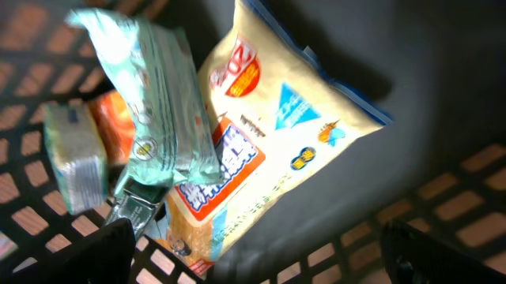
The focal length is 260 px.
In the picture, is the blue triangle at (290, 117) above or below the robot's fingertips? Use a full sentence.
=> In the picture, the blue triangle at (290, 117) is above the robot's fingertips.
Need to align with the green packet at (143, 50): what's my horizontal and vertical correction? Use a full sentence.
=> The sideways and vertical offset from the gripper's axis to the green packet at (143, 50) is 2.4 inches to the left and 2.2 inches up.
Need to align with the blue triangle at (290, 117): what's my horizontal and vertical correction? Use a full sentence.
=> The sideways and vertical offset from the gripper's axis to the blue triangle at (290, 117) is 0.9 inches to the right and 0.5 inches up.
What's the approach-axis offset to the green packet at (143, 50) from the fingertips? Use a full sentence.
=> Looking down the gripper's axis, the fingertips are behind the green packet at (143, 50) by 3.0 inches.
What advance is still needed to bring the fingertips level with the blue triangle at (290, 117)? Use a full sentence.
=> The approach depth from the fingertips to the blue triangle at (290, 117) is about 3.5 inches.
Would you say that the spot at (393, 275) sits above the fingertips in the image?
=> No.
